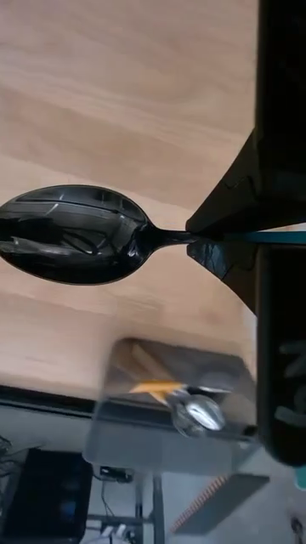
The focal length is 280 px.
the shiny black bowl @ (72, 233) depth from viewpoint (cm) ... 11
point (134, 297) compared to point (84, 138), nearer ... point (84, 138)
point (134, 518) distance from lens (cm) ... 229
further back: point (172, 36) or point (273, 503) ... point (273, 503)
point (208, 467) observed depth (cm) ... 36
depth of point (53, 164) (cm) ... 22
